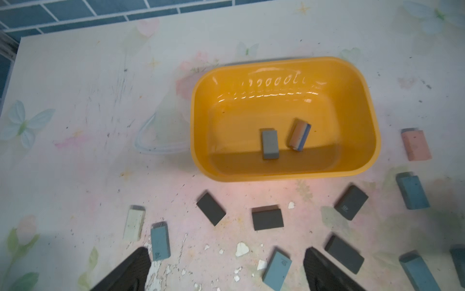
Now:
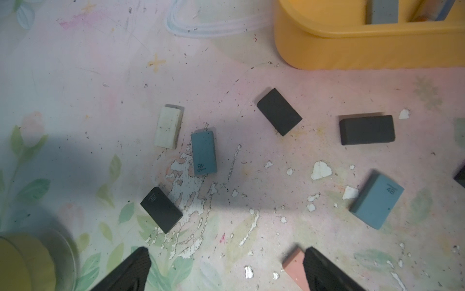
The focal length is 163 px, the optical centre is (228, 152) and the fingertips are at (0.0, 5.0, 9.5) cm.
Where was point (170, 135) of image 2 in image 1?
[135, 231]
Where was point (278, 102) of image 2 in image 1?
[210, 202]
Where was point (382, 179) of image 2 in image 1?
[277, 255]
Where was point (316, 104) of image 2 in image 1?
[236, 200]
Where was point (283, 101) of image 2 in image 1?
[213, 202]
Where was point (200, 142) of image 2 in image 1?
[157, 235]
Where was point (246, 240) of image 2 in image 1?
out of view
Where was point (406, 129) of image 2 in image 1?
[293, 216]
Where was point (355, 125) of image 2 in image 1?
[259, 217]
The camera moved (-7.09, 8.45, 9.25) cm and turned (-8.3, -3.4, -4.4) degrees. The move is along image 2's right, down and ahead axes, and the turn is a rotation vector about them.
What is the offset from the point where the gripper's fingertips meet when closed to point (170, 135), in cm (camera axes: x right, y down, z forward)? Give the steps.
Same point in image 1: (135, 231)
Lens distortion: small, but non-square pixels can throw off triangulation
Depth ≈ 18.5 cm
Right of the camera = (x - centre x) * depth / focal length = (170 - 228) * 18.5 / 163 = -6.6 cm
Down from the camera = (y - centre y) * depth / focal length = (135 - 152) * 18.5 / 163 = -1.9 cm
Offset = (right, down, depth) - fingertips = (-6.6, -1.9, 18.5) - (0.0, 5.0, 9.5) = (-6.6, -6.9, 9.0) cm
Between the fingers? no
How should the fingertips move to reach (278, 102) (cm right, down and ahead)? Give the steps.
Same point in image 1: (210, 202)
Lens distortion: small, but non-square pixels can throw off triangulation
Depth ≈ 17.4 cm
Right of the camera ≈ 5.4 cm
Down from the camera ≈ -5.0 cm
Offset = (right, down, depth) - fingertips = (5.4, -5.0, 17.4) - (0.0, 5.0, 9.5) = (5.4, -10.0, 7.9) cm
Between the fingers? no
